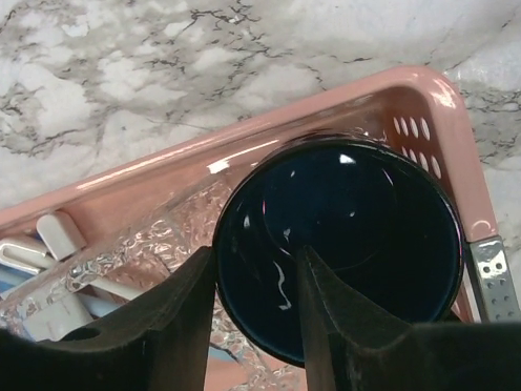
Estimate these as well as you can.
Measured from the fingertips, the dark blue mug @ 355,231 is 0.046 metres away.
